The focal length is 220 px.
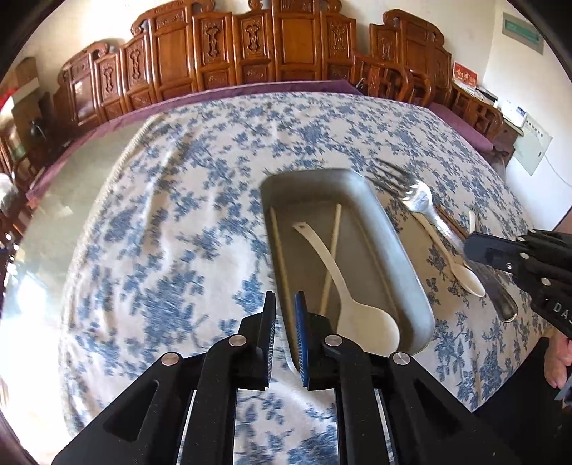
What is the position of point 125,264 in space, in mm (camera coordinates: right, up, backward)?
(-208, -27, -230)

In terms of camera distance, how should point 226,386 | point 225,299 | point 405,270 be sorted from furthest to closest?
point 225,299 → point 405,270 → point 226,386

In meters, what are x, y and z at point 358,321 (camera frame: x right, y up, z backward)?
(0.066, -0.071, -0.183)

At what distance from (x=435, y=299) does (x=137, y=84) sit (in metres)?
1.598

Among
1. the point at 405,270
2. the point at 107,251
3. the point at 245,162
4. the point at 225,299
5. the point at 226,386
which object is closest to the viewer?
the point at 226,386

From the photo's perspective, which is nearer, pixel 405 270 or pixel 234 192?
pixel 405 270

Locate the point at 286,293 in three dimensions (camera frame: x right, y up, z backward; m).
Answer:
(0.001, -0.050, -0.213)

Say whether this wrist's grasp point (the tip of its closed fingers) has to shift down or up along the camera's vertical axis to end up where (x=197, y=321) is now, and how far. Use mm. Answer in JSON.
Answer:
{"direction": "down", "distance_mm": 43}

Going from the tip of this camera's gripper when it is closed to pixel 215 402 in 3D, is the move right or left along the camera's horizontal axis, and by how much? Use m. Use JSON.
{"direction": "left", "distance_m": 0.021}

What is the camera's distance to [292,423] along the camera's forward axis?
145 millimetres

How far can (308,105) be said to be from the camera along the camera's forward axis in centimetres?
49.1

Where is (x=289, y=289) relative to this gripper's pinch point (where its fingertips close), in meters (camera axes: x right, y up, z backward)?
(0.004, -0.011, -0.086)

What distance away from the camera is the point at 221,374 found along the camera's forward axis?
62mm

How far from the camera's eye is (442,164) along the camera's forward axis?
1.216ft

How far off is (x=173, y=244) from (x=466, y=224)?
0.443 metres

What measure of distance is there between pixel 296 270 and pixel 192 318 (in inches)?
4.70

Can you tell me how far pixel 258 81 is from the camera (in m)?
0.993

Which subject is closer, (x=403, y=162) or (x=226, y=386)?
(x=226, y=386)

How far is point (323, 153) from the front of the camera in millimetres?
356

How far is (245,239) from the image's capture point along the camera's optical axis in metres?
0.254

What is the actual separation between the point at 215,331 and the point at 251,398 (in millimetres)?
74

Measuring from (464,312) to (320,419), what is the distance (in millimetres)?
209

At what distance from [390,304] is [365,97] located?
2.217 ft

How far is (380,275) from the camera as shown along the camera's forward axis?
0.742 ft

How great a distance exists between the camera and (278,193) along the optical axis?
25.5 centimetres

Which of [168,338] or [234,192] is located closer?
[168,338]

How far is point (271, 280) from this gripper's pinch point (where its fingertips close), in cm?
9.4
